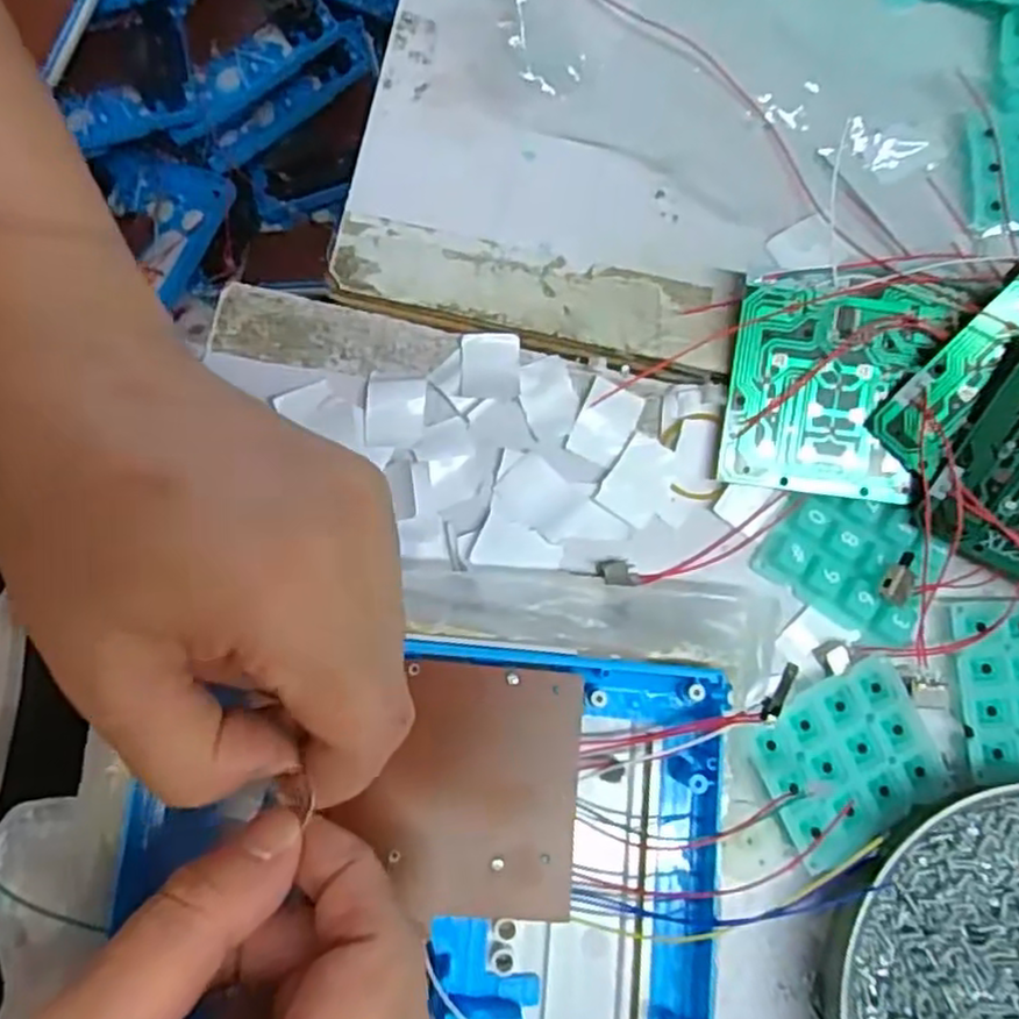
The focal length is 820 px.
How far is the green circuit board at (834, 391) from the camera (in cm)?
27.9
